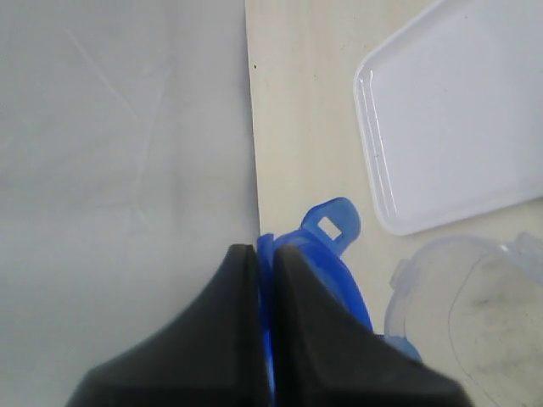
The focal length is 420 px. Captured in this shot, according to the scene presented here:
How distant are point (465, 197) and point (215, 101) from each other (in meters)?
0.429

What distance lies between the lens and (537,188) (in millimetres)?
293

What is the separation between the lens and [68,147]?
0.526m

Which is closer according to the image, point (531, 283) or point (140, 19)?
point (531, 283)

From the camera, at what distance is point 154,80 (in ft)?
2.025

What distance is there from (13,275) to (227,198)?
11.17 inches

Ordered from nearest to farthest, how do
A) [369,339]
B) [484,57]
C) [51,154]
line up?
[369,339] < [484,57] < [51,154]

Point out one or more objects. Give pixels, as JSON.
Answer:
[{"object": "blue lid", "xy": [326, 263]}]

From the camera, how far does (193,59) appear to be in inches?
26.09

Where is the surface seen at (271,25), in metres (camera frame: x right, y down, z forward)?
(0.003, -0.244, 0.642)

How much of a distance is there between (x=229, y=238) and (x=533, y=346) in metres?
0.401

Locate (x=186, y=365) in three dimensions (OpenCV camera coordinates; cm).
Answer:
(-1.2, 2.6, 6.0)

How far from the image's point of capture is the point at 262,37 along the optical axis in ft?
2.185

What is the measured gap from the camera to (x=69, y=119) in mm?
537

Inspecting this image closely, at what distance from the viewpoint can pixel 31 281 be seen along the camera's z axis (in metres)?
0.466

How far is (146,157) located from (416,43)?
369 mm

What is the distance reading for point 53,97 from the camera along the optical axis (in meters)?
0.534

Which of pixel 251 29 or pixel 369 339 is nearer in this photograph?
pixel 369 339
